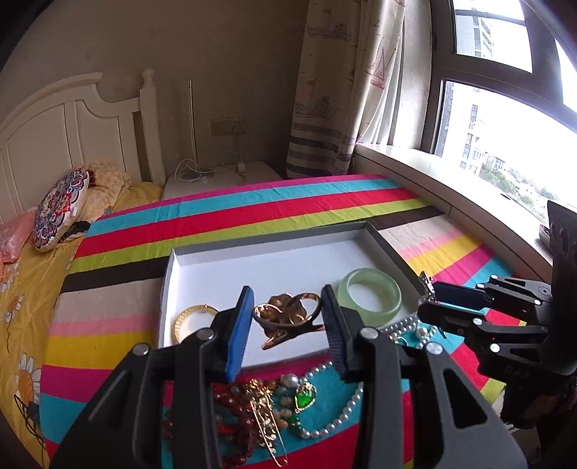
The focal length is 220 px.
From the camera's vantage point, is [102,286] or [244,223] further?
[244,223]

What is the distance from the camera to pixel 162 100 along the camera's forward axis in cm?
76.6

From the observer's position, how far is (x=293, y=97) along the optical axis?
1006 mm

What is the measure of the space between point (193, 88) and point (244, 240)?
942mm

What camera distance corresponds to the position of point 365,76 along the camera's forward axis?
1.692ft

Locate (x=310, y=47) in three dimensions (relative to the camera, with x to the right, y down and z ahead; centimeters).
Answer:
(9.4, -79.2, 67.0)

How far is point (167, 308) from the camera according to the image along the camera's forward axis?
0.655 ft

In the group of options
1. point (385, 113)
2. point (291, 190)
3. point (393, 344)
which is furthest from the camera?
point (385, 113)

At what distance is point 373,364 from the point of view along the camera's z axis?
0.062m

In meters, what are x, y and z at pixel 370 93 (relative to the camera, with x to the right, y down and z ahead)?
(0.274, -0.481, 0.590)

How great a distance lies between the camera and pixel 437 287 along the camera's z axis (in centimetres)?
15.7

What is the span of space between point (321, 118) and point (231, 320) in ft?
2.934

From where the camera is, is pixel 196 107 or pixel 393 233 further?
pixel 196 107

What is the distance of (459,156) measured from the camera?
71.2cm

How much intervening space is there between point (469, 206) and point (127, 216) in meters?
0.769

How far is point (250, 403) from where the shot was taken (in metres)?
0.139

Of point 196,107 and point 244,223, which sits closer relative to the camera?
point 244,223

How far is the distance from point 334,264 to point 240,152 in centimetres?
96.5

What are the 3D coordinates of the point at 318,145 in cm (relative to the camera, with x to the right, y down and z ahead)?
(12.5, -37.8, 85.2)

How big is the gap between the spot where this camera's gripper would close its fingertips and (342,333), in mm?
54

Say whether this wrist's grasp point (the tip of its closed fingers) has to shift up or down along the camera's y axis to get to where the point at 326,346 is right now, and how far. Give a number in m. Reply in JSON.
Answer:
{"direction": "down", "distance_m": 0.073}

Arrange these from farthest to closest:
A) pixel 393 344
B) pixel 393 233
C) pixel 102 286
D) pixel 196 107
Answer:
pixel 196 107 → pixel 393 233 → pixel 102 286 → pixel 393 344

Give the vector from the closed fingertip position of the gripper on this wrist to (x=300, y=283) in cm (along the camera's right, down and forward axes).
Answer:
(1.6, 2.1, 13.9)

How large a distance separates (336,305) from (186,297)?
0.666 feet

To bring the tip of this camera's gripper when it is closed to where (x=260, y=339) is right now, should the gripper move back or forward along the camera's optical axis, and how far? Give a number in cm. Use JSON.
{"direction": "forward", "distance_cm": 7.5}

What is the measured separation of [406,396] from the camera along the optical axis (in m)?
0.147

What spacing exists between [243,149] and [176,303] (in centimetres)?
100.8
